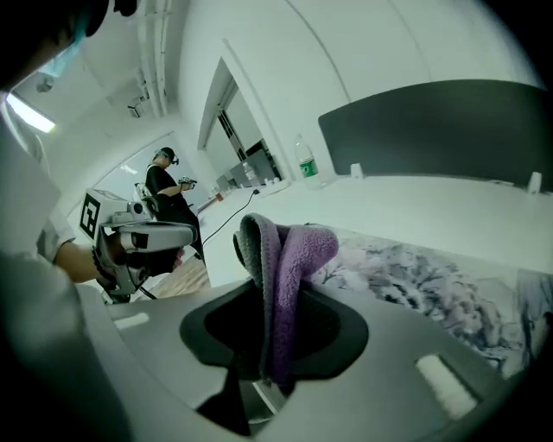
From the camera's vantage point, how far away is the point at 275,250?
0.089 metres

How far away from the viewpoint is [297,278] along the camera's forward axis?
3.12 inches

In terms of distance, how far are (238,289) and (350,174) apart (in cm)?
52.3

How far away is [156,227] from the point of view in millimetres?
128

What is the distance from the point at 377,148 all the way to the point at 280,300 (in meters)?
0.471

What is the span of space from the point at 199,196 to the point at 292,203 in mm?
2663

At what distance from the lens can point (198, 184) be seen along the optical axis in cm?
246.3

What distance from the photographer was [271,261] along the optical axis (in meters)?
0.084

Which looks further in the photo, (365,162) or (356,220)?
(365,162)

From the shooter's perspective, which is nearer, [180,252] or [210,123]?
[180,252]

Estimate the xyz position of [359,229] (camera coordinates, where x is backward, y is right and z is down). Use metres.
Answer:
(-0.248, 0.173, 0.028)

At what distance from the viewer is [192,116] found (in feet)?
4.973

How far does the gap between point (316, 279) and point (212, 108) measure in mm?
1836

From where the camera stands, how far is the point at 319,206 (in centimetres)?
39.8

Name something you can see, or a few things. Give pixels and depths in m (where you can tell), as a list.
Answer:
- cloth [281, 258]: 0.087 m
- person [168, 186]

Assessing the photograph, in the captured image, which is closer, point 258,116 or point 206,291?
point 206,291

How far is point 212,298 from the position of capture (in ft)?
0.207

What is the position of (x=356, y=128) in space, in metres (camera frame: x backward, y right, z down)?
(-0.323, 0.248, -0.274)
